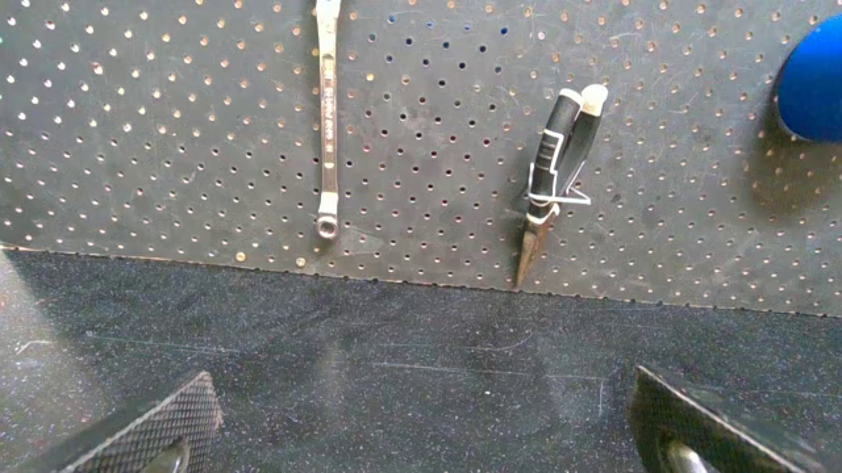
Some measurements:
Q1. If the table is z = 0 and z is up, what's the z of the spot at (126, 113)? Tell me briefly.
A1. The spot at (126, 113) is 12.9 cm above the table.

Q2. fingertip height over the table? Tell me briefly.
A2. The tool tip's height over the table is 15.0 cm.

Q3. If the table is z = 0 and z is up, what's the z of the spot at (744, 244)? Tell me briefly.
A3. Relative to the table, the height of the spot at (744, 244) is 6.9 cm.

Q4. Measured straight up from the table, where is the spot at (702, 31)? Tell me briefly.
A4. The spot at (702, 31) is 22.2 cm above the table.

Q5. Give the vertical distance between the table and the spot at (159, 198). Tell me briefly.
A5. Measured up from the table, the spot at (159, 198) is at 6.1 cm.

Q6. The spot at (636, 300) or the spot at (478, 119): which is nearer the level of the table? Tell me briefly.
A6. Of the spot at (636, 300) and the spot at (478, 119), the spot at (636, 300) is lower.

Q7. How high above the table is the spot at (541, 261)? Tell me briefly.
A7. Relative to the table, the height of the spot at (541, 261) is 3.4 cm.

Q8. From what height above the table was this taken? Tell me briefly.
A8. The lens's height over the table is 22.9 cm.

